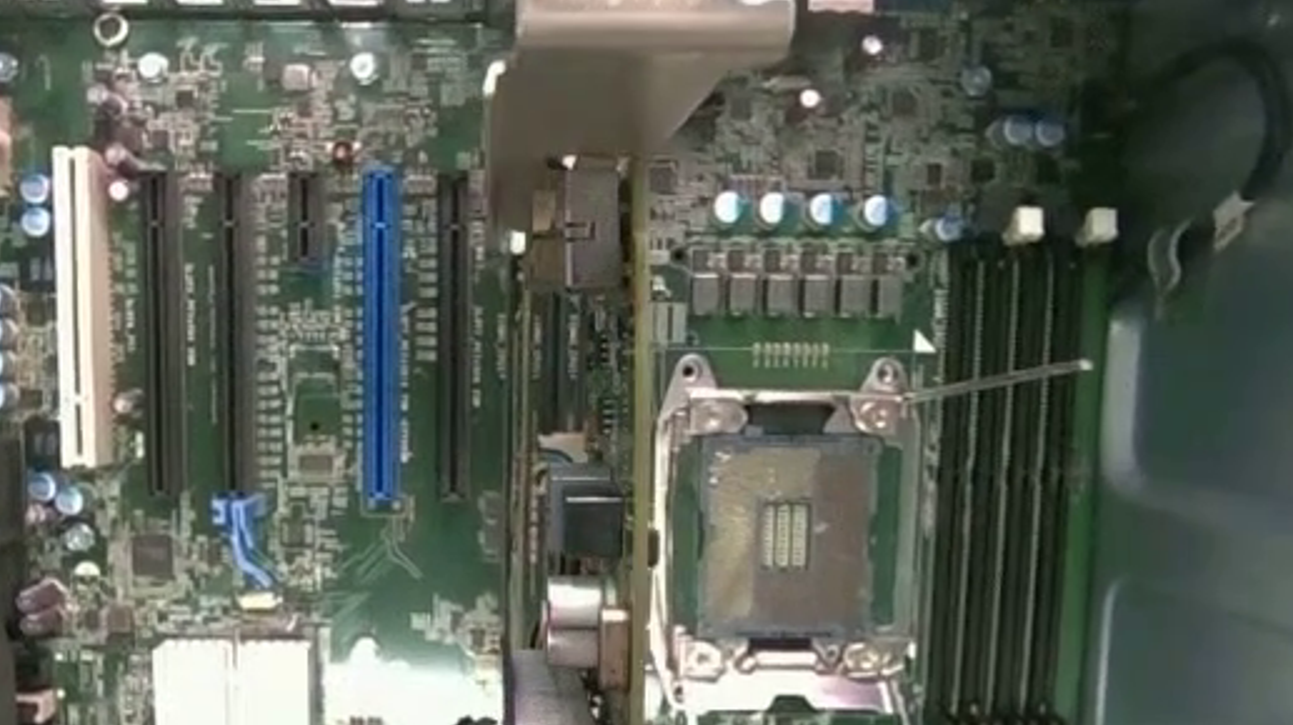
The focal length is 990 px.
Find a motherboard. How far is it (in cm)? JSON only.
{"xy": [261, 386], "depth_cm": 27.9}
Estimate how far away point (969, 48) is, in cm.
27.3
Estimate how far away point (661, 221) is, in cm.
27.6
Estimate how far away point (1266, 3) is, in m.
0.219
